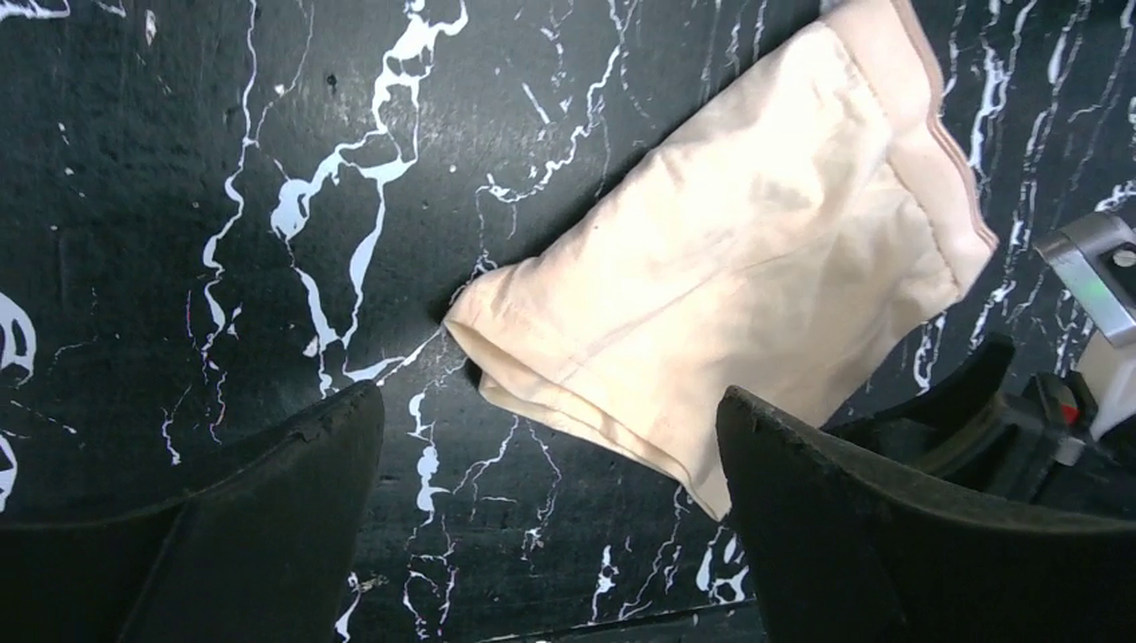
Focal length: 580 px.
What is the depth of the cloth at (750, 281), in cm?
26.9
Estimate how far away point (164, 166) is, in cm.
17.9
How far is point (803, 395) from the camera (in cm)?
29.8
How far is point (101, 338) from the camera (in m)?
0.18
